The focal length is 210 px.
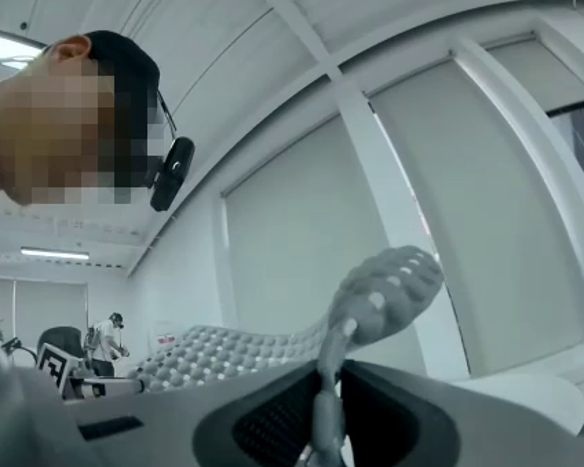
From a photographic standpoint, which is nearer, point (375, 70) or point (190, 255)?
point (375, 70)

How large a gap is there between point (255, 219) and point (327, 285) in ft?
2.935

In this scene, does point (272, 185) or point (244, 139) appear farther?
point (244, 139)

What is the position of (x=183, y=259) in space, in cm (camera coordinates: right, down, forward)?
(-126.1, 27.9, 234.8)

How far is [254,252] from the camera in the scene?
184.8 centimetres

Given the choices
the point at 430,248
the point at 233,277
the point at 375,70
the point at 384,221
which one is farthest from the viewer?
the point at 233,277

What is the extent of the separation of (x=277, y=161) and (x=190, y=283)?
5.153 feet

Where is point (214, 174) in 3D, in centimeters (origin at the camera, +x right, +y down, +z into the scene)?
(-91.1, -68.9, 240.9)

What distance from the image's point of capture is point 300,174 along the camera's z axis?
5.314ft

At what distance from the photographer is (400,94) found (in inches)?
46.82

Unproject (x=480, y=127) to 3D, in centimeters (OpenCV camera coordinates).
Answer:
(105.7, -67.4, 85.8)

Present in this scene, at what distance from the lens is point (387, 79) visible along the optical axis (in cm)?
125.4

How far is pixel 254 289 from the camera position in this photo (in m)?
1.813

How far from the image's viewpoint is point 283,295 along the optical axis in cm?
160.3

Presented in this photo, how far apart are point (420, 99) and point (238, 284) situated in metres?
2.089

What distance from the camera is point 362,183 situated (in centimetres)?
129.6

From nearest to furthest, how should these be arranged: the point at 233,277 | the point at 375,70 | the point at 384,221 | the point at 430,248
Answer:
the point at 430,248
the point at 384,221
the point at 375,70
the point at 233,277

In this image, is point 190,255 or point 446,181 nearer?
point 446,181

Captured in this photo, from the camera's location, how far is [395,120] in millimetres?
1192

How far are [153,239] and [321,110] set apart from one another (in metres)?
3.032

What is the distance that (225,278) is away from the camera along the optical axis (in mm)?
1982

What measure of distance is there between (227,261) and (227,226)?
1.128ft

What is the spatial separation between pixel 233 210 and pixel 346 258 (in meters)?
1.287
